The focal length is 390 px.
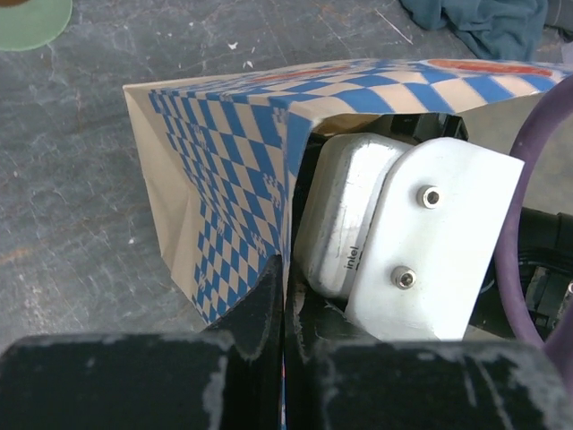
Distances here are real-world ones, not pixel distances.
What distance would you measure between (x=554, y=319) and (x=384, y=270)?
3.61 inches

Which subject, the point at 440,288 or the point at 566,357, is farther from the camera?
the point at 440,288

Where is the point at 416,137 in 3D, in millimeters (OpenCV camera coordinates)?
(45, -27, 134)

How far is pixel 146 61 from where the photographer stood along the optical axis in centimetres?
37.3

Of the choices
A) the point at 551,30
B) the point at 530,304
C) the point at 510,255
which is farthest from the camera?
the point at 551,30

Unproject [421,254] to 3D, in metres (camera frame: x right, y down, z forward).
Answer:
(0.032, 0.010, 0.093)

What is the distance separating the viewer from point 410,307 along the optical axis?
94mm

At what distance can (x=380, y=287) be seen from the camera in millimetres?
93

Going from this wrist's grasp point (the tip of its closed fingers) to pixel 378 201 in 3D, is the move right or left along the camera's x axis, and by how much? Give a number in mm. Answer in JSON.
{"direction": "right", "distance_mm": 22}

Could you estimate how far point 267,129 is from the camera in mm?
111

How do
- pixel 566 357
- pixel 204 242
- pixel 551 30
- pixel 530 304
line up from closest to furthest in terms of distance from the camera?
pixel 566 357, pixel 530 304, pixel 204 242, pixel 551 30

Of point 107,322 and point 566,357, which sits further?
point 107,322

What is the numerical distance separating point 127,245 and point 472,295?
0.318 metres

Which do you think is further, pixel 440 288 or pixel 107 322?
pixel 107 322

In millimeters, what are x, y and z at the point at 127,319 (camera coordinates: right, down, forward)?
(-142, 93, 345)

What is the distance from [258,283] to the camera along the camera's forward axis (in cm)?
11.2

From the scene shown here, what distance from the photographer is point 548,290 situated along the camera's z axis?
0.140 metres

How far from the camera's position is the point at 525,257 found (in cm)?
14.5

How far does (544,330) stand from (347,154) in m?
0.112

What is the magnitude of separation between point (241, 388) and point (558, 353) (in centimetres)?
5.1

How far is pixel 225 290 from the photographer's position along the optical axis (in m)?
0.217

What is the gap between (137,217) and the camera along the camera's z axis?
35.6cm

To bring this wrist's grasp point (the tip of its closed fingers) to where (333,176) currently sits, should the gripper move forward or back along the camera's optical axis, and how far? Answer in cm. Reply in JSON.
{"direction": "back", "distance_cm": 5.5}

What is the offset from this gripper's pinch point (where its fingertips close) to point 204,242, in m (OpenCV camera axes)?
(-0.051, -0.002, 0.094)

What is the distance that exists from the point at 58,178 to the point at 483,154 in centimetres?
34.4

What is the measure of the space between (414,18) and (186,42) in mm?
312

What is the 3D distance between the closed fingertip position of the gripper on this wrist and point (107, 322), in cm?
25.6
